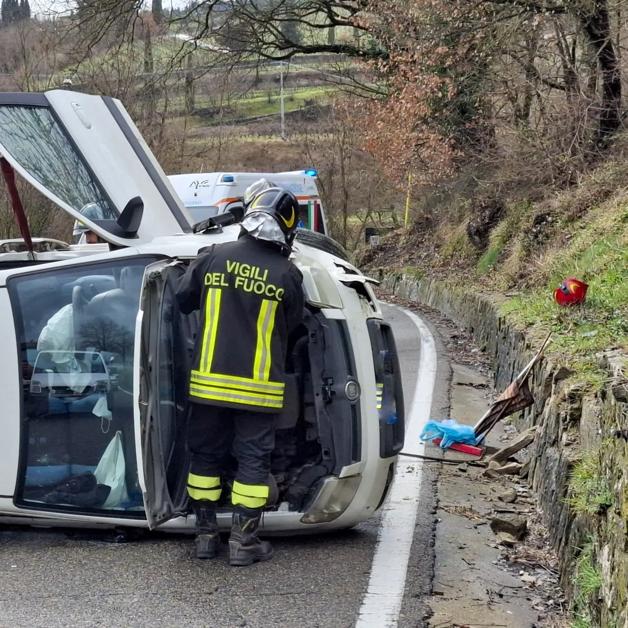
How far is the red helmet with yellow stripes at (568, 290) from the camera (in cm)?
832.0
